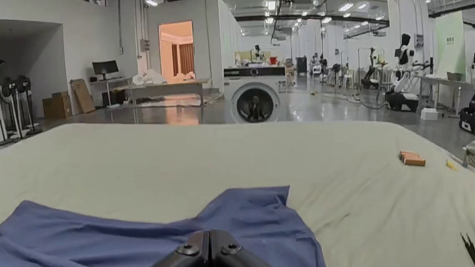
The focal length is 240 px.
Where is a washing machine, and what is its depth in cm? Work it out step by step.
Pixel: (251, 87)
Opposite edges: (224, 94), (278, 94)
Size in the image = 278 − 224 = 54 px
Actual size ≈ 51.5 cm
Depth = focal length × actual size / size in the image = 240 × 51.5 / 54 = 228.9 cm
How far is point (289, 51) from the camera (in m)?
8.03
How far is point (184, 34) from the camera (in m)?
7.27
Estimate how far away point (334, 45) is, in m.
7.43
